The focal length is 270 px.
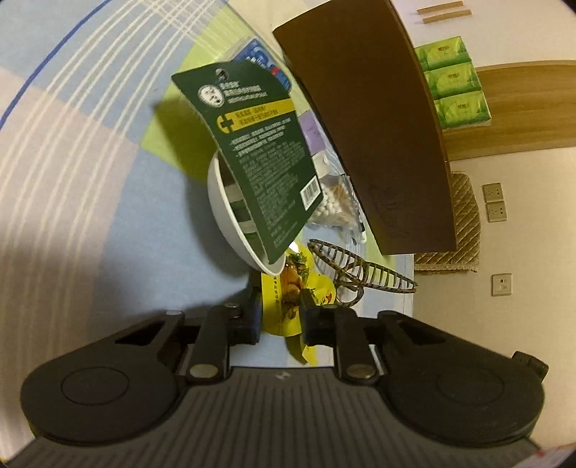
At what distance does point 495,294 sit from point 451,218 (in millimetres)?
808

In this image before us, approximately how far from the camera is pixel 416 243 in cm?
34.8

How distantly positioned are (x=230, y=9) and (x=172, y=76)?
140 mm

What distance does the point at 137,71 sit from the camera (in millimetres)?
112

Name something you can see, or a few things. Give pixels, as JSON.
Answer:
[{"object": "yellow snack packet", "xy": [288, 288]}]

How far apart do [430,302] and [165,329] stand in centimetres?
107.5

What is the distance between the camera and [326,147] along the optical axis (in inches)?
10.98

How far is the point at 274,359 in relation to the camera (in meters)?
0.176

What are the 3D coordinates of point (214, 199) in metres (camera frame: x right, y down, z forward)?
(-0.031, -0.013, 0.119)

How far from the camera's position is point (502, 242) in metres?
0.790

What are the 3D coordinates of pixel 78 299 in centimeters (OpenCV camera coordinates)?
(-8.5, 2.9, 8.5)

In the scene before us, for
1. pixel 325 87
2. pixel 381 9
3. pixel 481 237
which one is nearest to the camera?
pixel 381 9

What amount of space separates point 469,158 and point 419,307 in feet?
2.266

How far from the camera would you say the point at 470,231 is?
2.780 ft

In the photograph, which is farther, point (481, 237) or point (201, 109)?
point (481, 237)

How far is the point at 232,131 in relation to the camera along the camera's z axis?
118mm

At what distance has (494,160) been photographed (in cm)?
87.0

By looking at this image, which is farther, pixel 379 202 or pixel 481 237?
pixel 481 237
